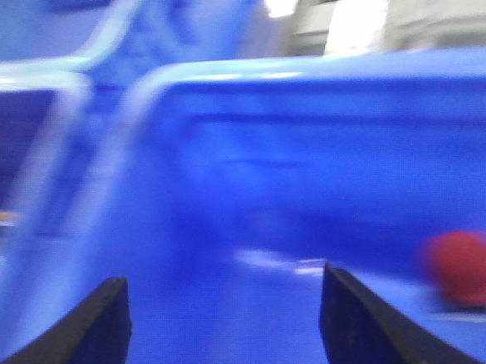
Operator: Estimate how much forward motion is left before the fingertips draw level with the red blob seen at <456, 267>. (in centimeters)
Robot: That'd be 7.2 centimeters.
Operator: Is the red blob seen at <456, 267> on the gripper's right or left side?
Robot: Right, as far as I can tell.
